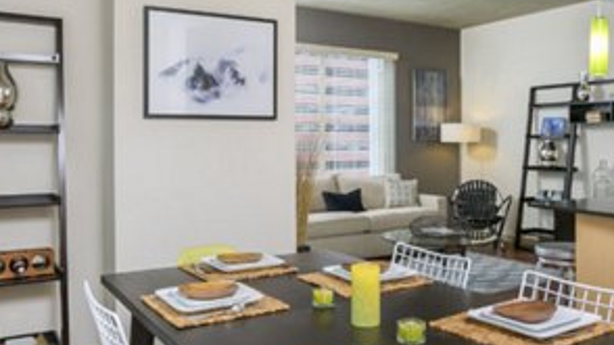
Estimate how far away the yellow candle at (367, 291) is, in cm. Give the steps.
Edge pixels: (365, 261), (365, 328)
Actual span ≈ 18.2 cm
Apparent span = 328 - 261 = 67 px
Focal length ≈ 610 px
Depth = focal length × actual span / apparent span = 610 × 18.2 / 67 = 165.7 cm
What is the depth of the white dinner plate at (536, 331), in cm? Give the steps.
Edge pixels: (468, 315), (601, 319)
Actual span ≈ 34.3 cm
Apparent span = √((601 - 468)² + (319 - 315)²) = 133 px
Depth = focal length × actual span / apparent span = 610 × 34.3 / 133 = 157.3 cm
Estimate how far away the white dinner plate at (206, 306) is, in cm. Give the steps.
Edge pixels: (159, 299), (263, 294)
Actual span ≈ 31.2 cm
Apparent span = √((263 - 159)² + (299 - 294)²) = 104 px
Depth = focal length × actual span / apparent span = 610 × 31.2 / 104 = 183.0 cm
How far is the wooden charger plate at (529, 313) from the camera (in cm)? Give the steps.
Edge pixels: (493, 311), (555, 311)
Actual span ≈ 16.6 cm
Apparent span = 555 - 493 = 62 px
Depth = focal length × actual span / apparent span = 610 × 16.6 / 62 = 163.3 cm
